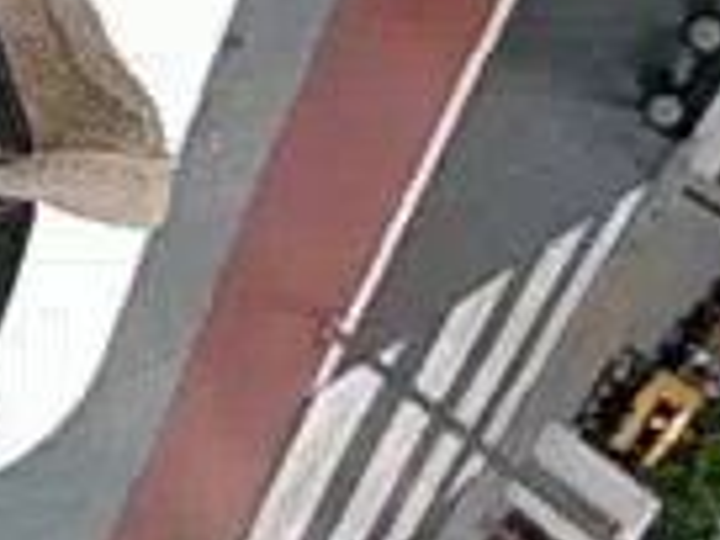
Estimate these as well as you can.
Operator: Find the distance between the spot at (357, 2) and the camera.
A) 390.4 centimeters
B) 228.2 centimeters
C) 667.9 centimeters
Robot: B) 228.2 centimeters
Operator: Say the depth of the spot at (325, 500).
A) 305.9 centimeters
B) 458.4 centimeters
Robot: B) 458.4 centimeters
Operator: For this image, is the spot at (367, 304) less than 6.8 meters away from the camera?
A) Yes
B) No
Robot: A) Yes
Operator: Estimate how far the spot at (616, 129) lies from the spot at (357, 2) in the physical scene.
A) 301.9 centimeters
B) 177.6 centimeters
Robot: A) 301.9 centimeters
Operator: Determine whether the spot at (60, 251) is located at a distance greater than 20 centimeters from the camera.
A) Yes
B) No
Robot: A) Yes
